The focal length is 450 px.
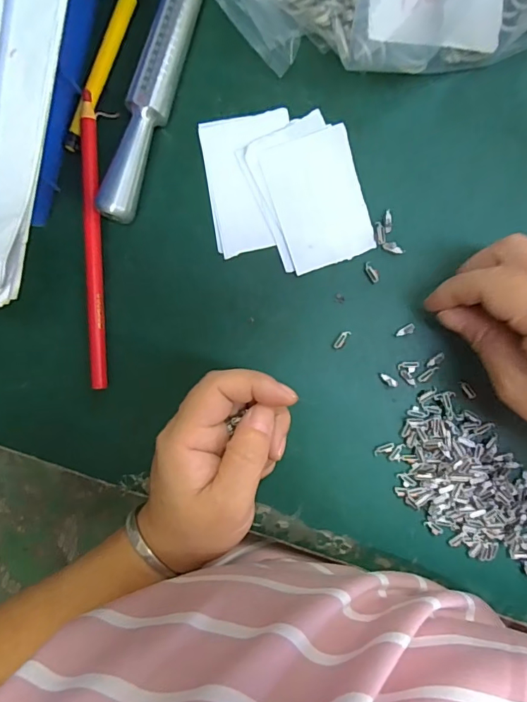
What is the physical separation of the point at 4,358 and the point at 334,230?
0.716 feet

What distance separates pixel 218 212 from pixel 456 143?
14.5 centimetres

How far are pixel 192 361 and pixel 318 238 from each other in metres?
0.107

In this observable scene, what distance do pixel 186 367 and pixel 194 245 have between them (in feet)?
0.244

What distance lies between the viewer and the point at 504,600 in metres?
0.285

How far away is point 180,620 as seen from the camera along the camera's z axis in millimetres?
171

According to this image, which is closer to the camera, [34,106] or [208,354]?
[34,106]

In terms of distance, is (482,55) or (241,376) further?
(482,55)

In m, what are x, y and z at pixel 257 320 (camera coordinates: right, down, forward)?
(-0.004, -0.017, 0.280)

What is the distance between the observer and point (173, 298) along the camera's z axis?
0.920ft

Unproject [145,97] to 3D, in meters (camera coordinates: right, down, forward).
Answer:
(-0.065, -0.137, 0.258)

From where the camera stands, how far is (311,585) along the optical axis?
206 millimetres

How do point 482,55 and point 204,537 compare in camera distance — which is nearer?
point 204,537

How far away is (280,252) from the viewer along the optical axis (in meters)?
0.278

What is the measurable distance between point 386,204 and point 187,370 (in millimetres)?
156

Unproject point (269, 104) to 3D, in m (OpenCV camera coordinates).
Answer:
(0.003, -0.143, 0.278)

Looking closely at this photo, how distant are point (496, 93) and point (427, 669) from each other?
30.7 centimetres

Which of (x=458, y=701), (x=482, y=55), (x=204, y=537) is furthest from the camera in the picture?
(x=482, y=55)

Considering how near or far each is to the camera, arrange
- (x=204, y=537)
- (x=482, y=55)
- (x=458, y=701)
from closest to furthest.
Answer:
1. (x=458, y=701)
2. (x=204, y=537)
3. (x=482, y=55)

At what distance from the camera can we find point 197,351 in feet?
0.923

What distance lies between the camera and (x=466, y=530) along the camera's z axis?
0.280 metres

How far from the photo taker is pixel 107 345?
11.01 inches

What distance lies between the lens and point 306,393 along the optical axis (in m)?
0.282
